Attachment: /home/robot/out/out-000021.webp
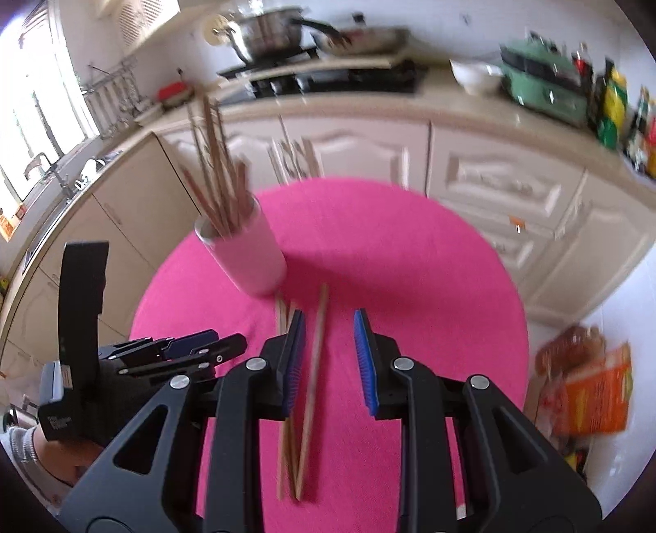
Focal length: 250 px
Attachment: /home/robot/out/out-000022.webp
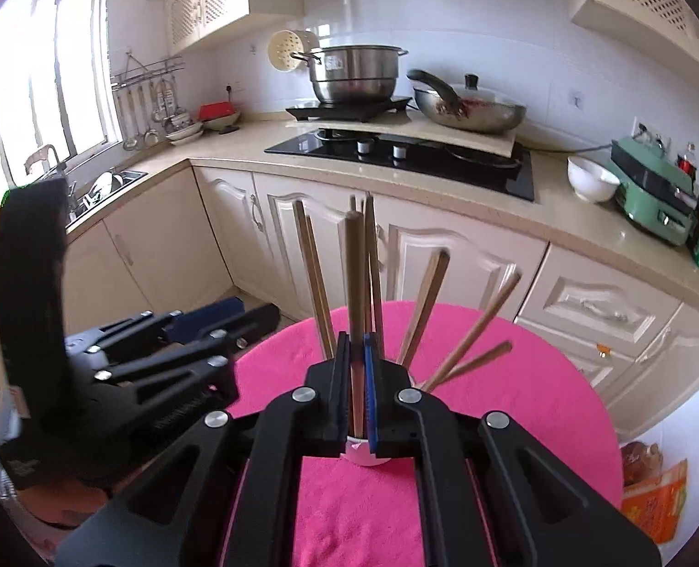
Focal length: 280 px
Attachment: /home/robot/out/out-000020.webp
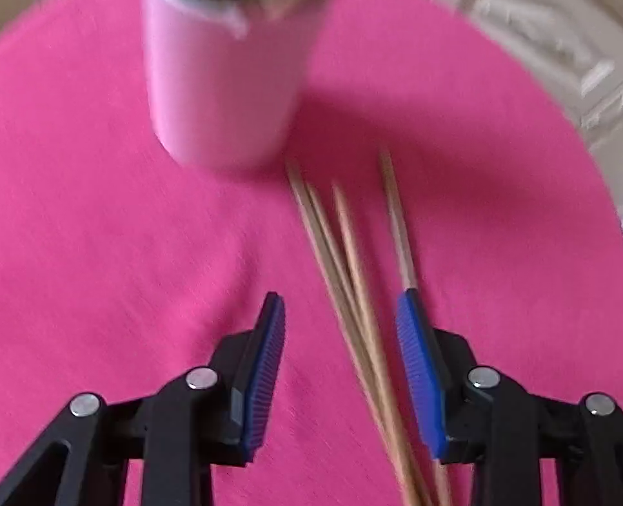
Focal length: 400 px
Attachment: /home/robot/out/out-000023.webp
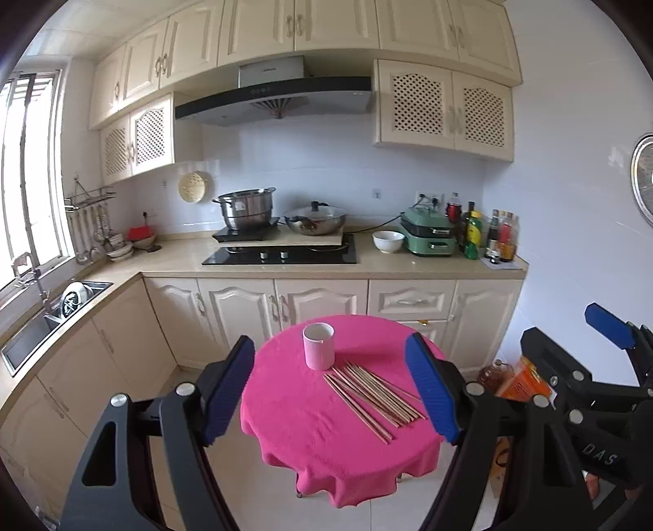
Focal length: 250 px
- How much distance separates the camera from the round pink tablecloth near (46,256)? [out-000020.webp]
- approximately 0.171 m
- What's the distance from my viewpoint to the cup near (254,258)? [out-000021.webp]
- approximately 0.280 m
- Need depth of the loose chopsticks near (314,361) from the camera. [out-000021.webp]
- approximately 0.253 m
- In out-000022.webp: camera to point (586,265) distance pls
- approximately 0.410 m
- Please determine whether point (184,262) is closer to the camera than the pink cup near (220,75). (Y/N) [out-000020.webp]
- N
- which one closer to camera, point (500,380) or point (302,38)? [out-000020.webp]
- point (500,380)
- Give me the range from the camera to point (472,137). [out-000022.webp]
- approximately 0.544 m
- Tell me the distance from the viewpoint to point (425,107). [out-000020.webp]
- approximately 0.266 m
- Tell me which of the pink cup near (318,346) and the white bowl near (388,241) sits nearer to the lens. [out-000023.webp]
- the pink cup
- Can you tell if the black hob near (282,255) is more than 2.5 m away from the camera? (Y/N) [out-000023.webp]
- N
